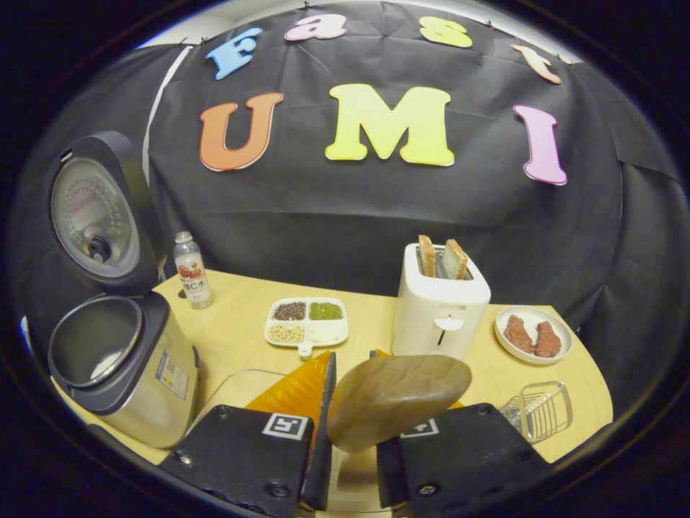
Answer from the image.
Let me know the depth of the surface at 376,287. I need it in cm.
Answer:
67.3 centimeters
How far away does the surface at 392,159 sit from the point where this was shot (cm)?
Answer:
56.6 centimeters
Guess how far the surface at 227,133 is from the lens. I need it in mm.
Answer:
580 millimeters
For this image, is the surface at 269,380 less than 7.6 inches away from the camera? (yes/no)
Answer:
no
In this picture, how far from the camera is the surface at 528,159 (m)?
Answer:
0.458 meters
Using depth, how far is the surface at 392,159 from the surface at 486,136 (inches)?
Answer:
12.0 inches
